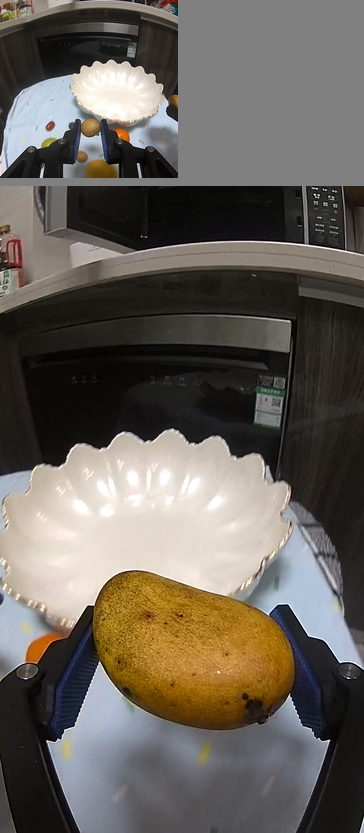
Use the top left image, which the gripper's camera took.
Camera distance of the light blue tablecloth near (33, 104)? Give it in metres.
0.312 m
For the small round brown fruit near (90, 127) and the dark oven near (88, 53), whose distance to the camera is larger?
The dark oven
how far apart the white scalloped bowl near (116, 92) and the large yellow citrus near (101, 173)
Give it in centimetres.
26.6 cm
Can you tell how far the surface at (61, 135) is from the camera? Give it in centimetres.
23.0 cm
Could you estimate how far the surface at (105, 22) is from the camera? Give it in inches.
16.2 in
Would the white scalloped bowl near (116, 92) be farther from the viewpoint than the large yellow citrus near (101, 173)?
Yes
